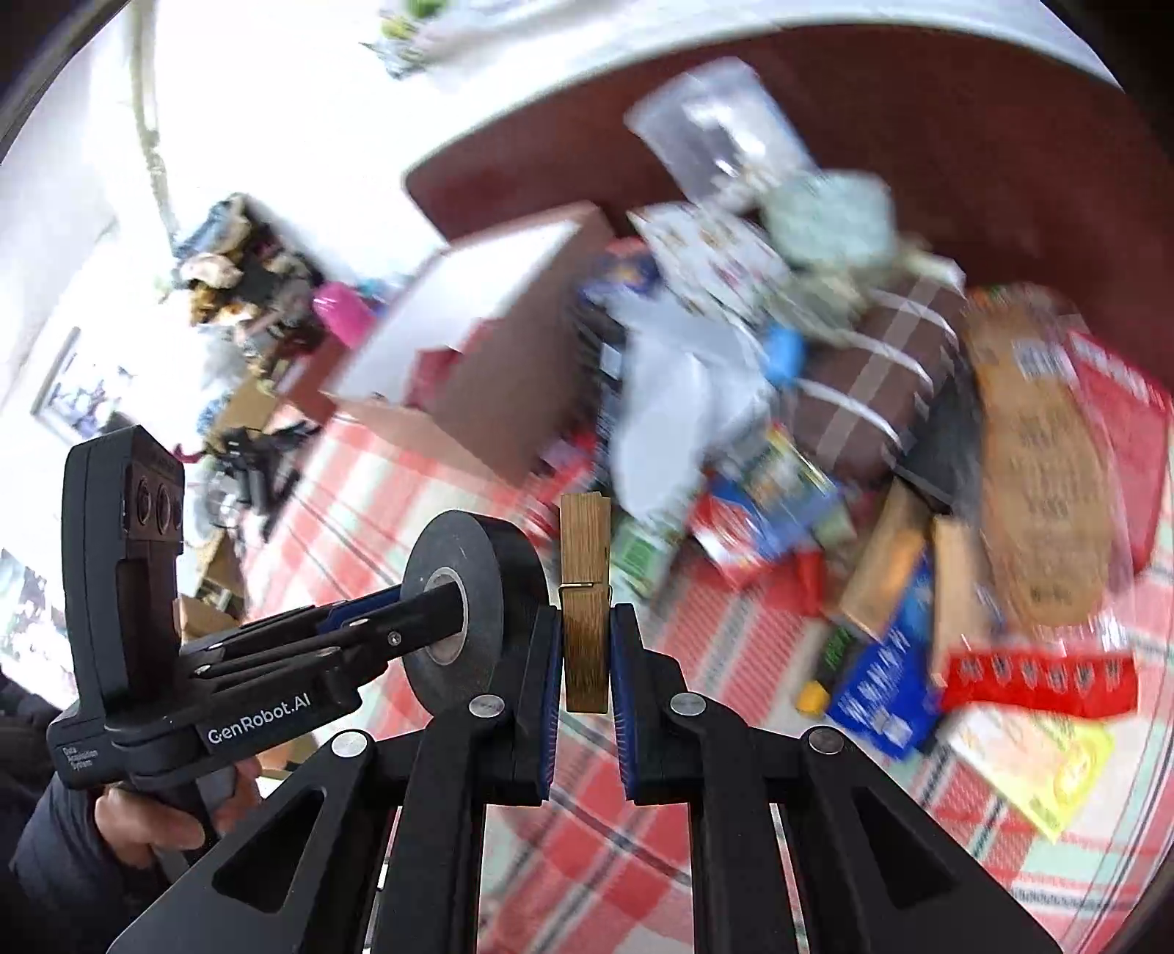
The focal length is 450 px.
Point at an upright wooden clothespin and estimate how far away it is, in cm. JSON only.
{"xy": [585, 588], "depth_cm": 11.2}
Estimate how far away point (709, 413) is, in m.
0.244
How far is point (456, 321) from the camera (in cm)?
59.3
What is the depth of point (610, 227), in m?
0.387
